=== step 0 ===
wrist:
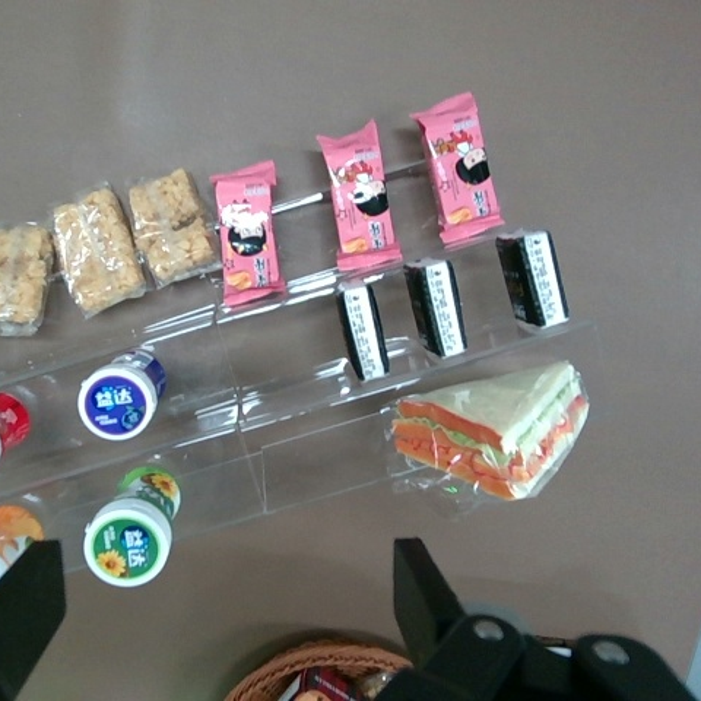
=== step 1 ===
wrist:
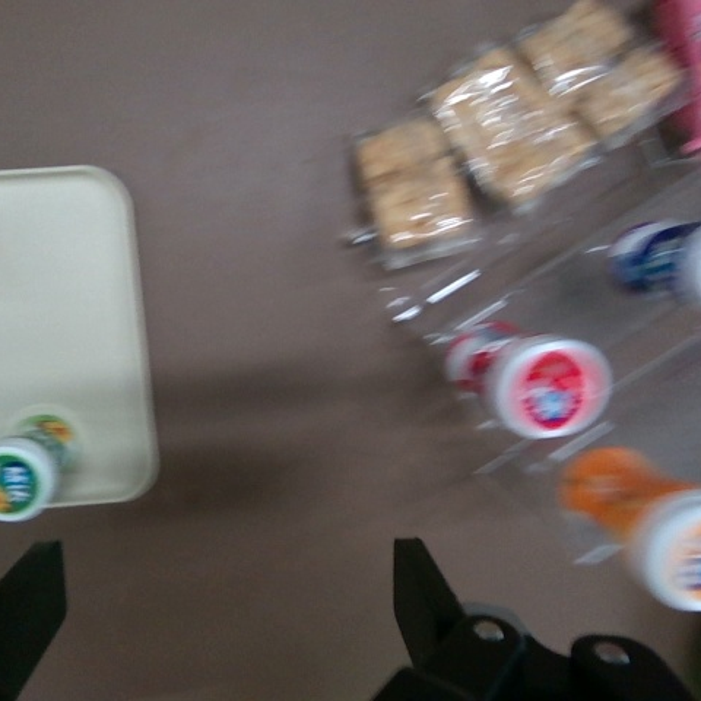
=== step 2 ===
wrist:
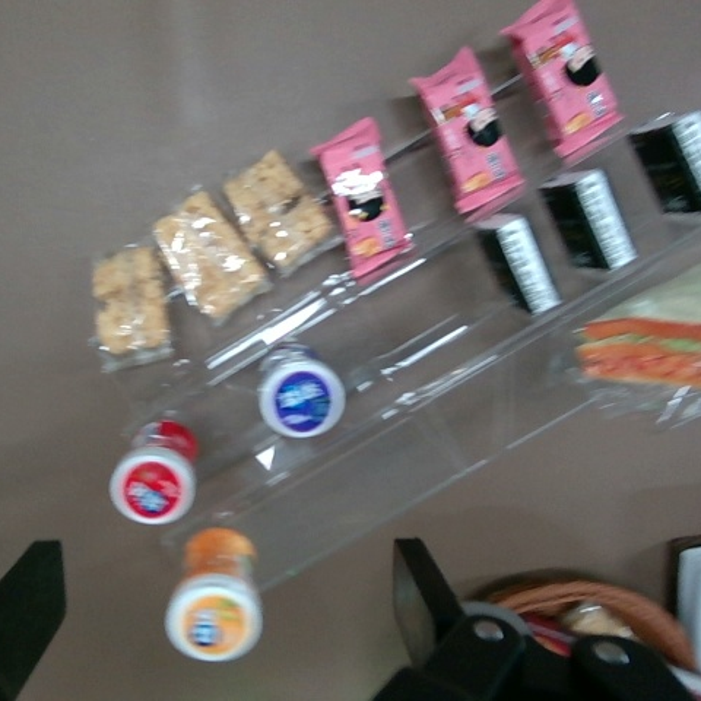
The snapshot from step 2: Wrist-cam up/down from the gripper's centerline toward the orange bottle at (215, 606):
down
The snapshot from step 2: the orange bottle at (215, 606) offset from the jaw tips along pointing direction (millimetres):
185
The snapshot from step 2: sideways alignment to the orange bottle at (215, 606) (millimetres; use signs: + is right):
-26
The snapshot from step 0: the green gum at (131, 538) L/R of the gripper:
left
